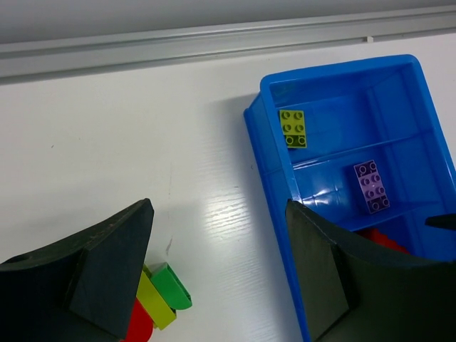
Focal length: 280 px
Which side of the yellow-green lego @ 292,119 do I put my fingers on to slide it closer to the gripper, left or right, in the camera view?
=> Right.
Reading the photo as a north-up map, which of the yellow-green lego @ 292,119 or the purple lego @ 369,179 would you reach first when walking in from its northern edge?
=> The yellow-green lego.
If the gripper swept sideways toward the purple lego @ 369,179, which of its sides, left or right, would the gripper reach first, as seen from the camera?
=> Left.
If the yellow-green lego @ 292,119 stays put and the purple lego @ 369,179 is nudged sideways toward it, is the purple lego @ 369,179 nudged right or left?
=> Left.
